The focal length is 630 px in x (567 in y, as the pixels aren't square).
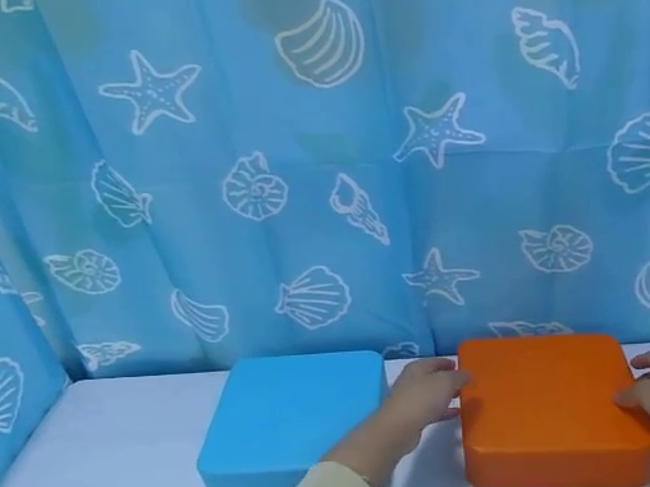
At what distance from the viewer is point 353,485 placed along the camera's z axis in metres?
0.49

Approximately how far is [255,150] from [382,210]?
0.527ft

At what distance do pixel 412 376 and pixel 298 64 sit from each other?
0.36 metres

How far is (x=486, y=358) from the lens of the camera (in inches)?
27.61

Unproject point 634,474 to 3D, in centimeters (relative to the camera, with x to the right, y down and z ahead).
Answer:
(30.0, 24.9, 58.7)

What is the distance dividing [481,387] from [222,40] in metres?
0.48

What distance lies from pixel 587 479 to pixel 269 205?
0.47m

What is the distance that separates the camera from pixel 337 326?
83.5 centimetres

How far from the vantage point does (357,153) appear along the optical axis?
0.70 meters

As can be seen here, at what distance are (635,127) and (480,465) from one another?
414mm

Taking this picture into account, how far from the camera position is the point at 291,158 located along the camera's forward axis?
723mm

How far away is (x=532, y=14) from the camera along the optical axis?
0.59 metres

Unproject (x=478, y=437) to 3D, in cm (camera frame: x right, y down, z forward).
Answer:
(15.3, 21.4, 61.9)

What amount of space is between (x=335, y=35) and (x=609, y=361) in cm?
47.6

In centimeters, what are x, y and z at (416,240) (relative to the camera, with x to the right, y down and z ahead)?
(10.9, -0.4, 74.2)

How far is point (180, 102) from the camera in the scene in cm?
67.7

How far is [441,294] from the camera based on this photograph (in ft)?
2.56

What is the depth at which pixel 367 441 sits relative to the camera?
0.52 metres
